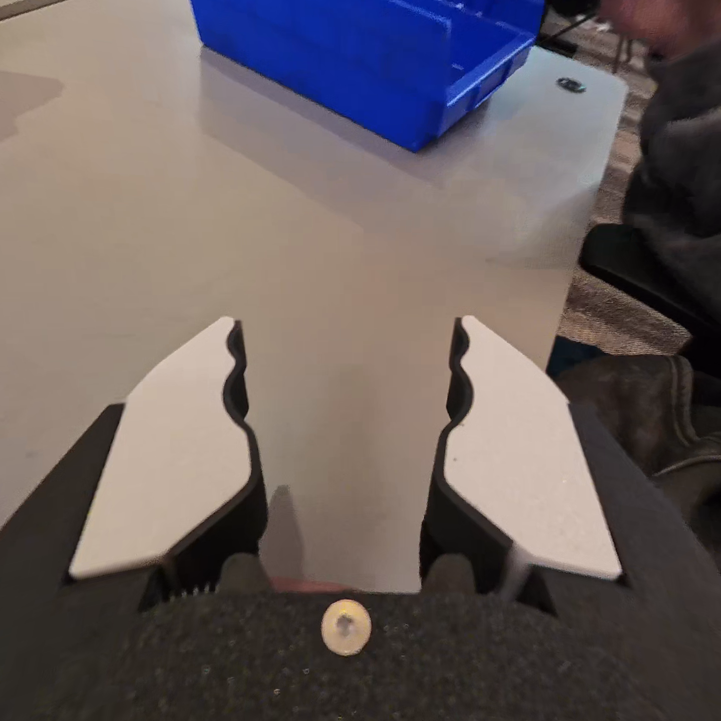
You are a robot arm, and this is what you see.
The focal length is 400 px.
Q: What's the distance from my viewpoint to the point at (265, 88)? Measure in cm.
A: 37.8 cm
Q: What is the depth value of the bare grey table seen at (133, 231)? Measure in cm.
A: 26.3 cm
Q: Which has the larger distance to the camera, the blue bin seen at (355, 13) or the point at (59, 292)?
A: The blue bin seen at (355, 13)
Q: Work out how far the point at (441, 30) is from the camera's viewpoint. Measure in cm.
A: 26.7 cm
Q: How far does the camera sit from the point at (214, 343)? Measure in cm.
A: 10.8 cm
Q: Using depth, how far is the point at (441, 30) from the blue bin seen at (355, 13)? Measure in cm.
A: 7.2 cm
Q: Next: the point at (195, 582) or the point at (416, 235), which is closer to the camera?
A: The point at (195, 582)
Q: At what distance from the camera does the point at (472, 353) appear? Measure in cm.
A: 10.6 cm
